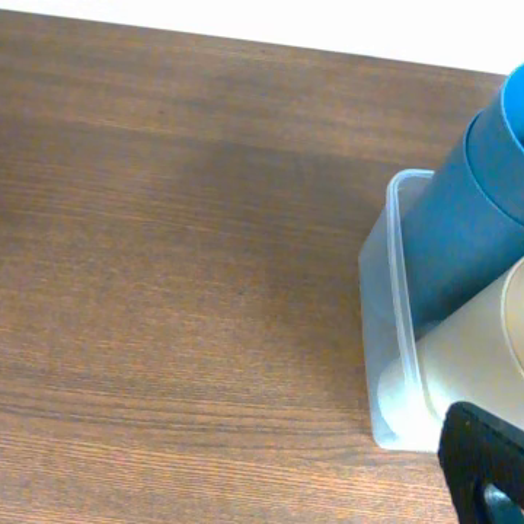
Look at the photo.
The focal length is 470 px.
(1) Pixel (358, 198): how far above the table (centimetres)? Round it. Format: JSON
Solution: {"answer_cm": 0}
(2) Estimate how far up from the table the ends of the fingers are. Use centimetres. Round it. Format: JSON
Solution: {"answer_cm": 25}
